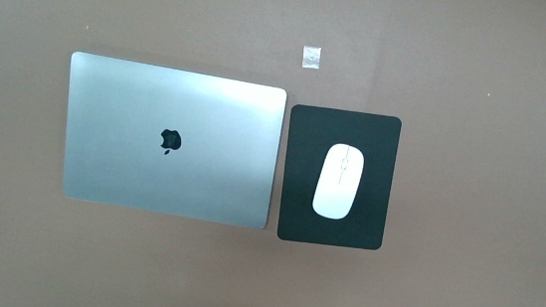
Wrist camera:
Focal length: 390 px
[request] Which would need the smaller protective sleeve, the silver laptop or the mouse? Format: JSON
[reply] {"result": "the mouse"}
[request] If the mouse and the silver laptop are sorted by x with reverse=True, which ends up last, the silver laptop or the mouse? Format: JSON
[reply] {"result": "the silver laptop"}
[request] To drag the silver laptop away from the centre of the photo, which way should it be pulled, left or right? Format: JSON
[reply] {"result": "left"}
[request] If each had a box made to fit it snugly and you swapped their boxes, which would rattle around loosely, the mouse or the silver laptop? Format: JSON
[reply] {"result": "the mouse"}
